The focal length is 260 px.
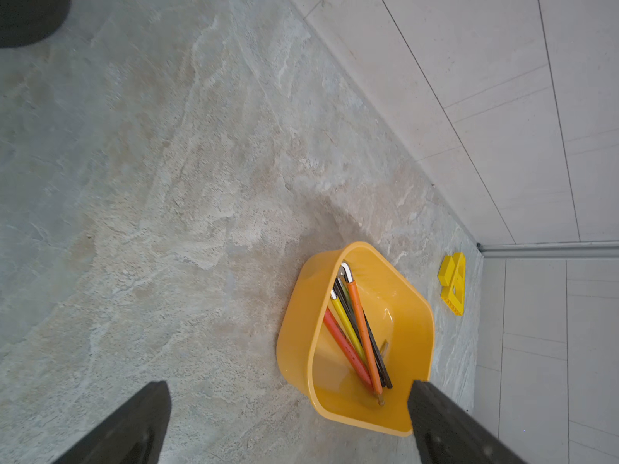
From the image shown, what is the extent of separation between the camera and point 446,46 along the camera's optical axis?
36.0 cm

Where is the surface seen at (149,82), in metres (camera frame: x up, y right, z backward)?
(0.111, -0.129, -0.202)

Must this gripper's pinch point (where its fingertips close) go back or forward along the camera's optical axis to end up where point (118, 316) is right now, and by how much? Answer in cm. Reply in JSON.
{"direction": "forward", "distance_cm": 8.2}

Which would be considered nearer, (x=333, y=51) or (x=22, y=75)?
(x=22, y=75)

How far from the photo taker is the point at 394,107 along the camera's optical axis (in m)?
0.458

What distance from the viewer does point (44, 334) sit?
0.482 feet

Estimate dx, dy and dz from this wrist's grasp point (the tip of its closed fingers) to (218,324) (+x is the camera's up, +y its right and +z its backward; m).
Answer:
(-0.024, -0.077, -0.134)

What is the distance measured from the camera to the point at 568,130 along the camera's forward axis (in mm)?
435

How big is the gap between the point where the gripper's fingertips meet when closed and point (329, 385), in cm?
26.0

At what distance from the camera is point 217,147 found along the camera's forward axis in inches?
9.43

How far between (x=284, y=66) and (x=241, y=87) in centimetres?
7.3

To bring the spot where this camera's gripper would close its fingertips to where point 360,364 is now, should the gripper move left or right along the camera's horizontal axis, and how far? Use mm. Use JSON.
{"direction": "right", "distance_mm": 74}

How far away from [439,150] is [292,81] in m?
0.347

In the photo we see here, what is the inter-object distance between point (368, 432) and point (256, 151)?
0.393 m

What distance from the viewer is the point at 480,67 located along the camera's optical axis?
376 millimetres

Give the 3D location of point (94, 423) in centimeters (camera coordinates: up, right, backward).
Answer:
(-12.2, -14.6, -15.9)

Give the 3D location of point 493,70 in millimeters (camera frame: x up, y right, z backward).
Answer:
(201, 244, -376)

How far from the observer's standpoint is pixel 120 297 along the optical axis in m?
0.177

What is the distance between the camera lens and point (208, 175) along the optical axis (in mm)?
231

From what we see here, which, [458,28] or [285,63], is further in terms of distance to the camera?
[458,28]

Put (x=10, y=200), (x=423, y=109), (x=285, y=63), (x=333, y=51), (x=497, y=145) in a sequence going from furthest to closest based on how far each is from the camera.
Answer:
(x=497, y=145)
(x=423, y=109)
(x=333, y=51)
(x=285, y=63)
(x=10, y=200)

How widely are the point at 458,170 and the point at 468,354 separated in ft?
1.462

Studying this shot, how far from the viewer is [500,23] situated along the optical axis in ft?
1.074

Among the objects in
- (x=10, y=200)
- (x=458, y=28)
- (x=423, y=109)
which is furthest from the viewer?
(x=423, y=109)

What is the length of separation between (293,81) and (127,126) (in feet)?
0.639

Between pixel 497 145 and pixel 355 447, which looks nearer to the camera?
pixel 355 447

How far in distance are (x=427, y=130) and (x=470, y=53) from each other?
135 millimetres
